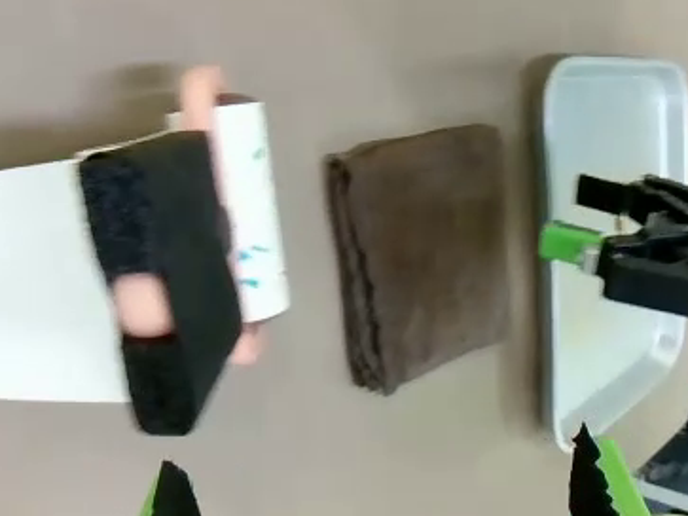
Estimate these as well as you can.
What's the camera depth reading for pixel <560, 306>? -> 0.605 m
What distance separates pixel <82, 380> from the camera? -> 0.272 m
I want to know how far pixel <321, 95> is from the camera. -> 0.399 m
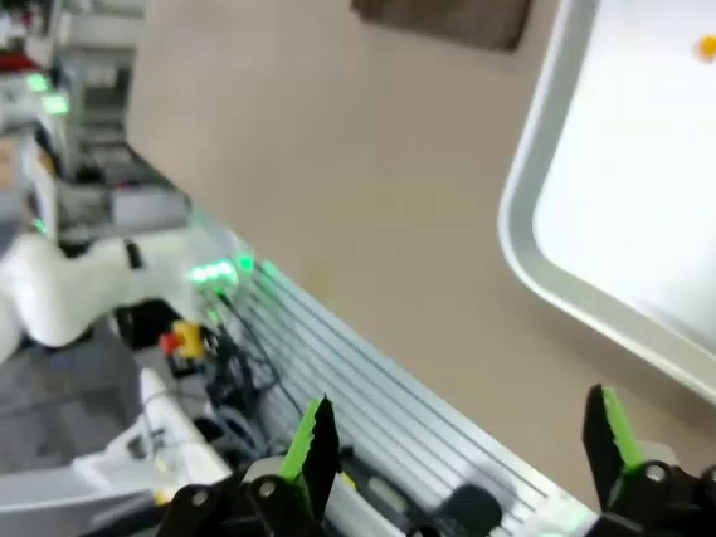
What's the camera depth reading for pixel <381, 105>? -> 0.363 m
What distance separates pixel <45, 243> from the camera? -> 0.618 m
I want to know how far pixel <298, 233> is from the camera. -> 0.457 m
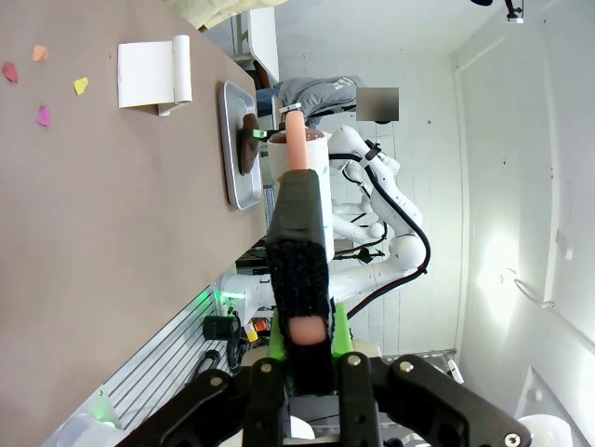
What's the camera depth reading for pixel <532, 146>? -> 2.044 m
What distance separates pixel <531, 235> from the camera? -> 2.199 m
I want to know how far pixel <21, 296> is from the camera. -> 0.243 m
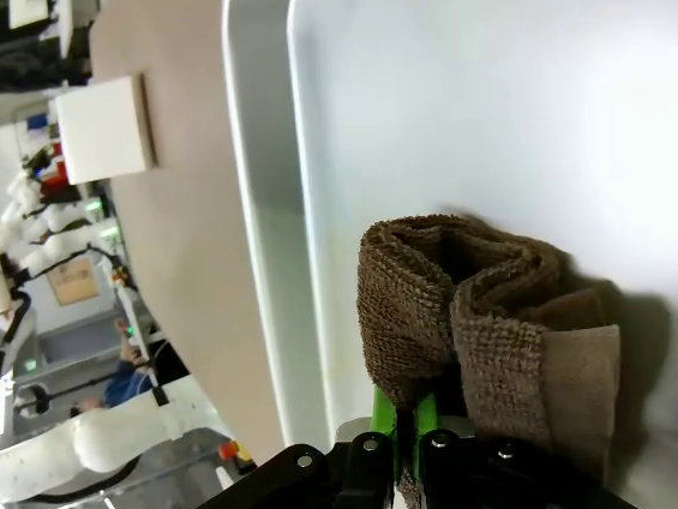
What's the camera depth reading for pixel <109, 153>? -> 0.422 m
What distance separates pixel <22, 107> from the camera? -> 4.498 m
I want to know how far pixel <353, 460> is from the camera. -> 0.092 m
